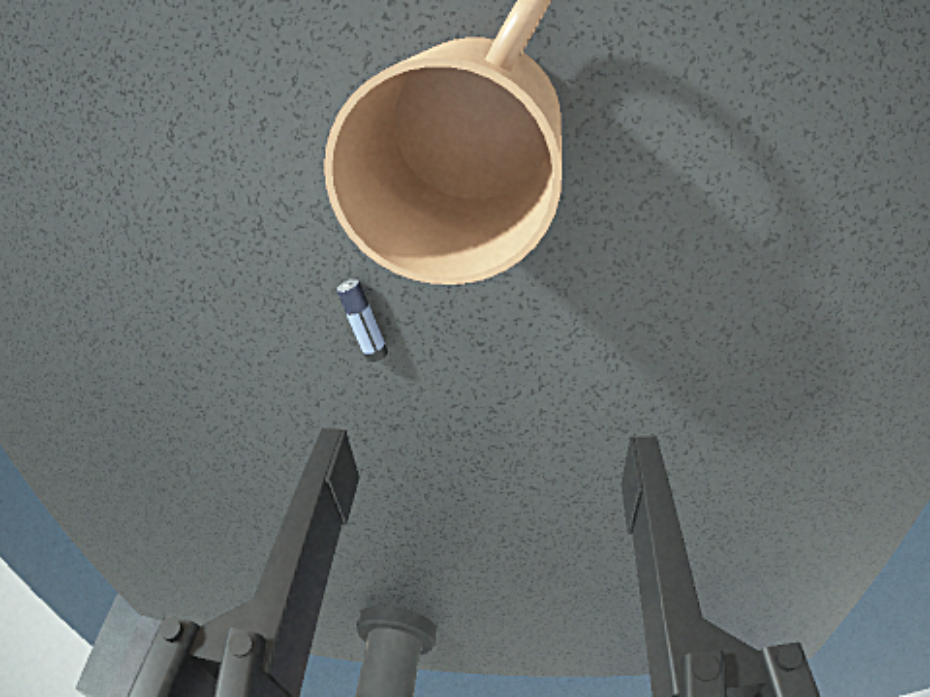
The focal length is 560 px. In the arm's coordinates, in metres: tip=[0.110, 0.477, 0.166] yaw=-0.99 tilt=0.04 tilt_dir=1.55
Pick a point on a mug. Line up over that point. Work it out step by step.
Mug: at (450, 157)
Spot straight below the gripper: (527, 188)
Offset right in the image ≈ -0.038 m
Offset up in the image ≈ 0.017 m
Image right, in the arm's axes = (cos(yaw), sin(yaw)) = (cos(-0.99), sin(-0.99)) = (0.549, -0.836)
Image up, in the arm's axes = (-sin(yaw), cos(yaw)) = (0.836, 0.549)
Move = offset right * image right + offset up * image up = -0.038 * (0.549, -0.836) + 0.017 * (0.836, 0.549) = (-0.007, 0.041) m
Target = tip + move = (0.110, 0.477) + (-0.007, 0.041) = (0.103, 0.518) m
Length of the move = sqrt((-0.007)^2 + 0.041^2) = 0.042 m
Lined up already (within 0.02 m)? 0.042 >= 0.02, so no
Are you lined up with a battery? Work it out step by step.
Battery: at (363, 320)
Spot straight below the gripper: (527, 188)
Offset right in the image ≈ -0.092 m
Offset up in the image ≈ -0.073 m
Image right, in the arm's axes = (cos(yaw), sin(yaw)) = (cos(-0.99), sin(-0.99)) = (0.549, -0.836)
Image up, in the arm's axes = (-sin(yaw), cos(yaw)) = (0.836, 0.549)
Move = offset right * image right + offset up * image up = -0.092 * (0.549, -0.836) + (-0.073) * (0.836, 0.549) = (-0.112, 0.037) m
Target = tip + move = (0.110, 0.477) + (-0.112, 0.037) = (-0.002, 0.514) m
Length of the move = sqrt((-0.112)^2 + 0.037^2) = 0.118 m
Lined up (within 0.02 m)? 0.118 >= 0.02, so no
